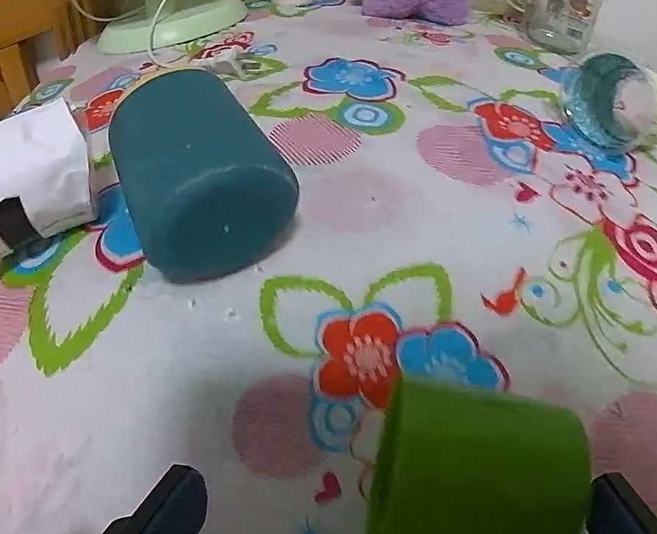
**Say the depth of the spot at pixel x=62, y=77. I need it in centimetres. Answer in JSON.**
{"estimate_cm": 38.4}

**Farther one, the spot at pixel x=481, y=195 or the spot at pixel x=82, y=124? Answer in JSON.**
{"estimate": "spot at pixel x=481, y=195"}

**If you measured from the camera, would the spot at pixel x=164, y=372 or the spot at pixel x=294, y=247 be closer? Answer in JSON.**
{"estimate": "spot at pixel x=164, y=372"}

